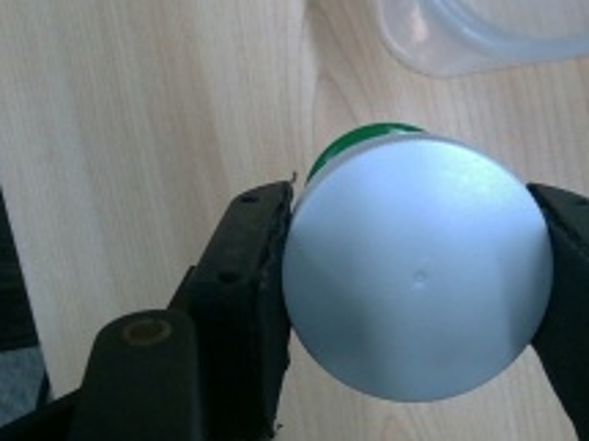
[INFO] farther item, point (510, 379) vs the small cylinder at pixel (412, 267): point (510, 379)
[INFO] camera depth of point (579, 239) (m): 0.080
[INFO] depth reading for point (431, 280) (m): 0.086
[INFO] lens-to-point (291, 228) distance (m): 0.087
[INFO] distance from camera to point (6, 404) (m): 0.914
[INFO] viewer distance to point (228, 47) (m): 0.237
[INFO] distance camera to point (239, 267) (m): 0.078
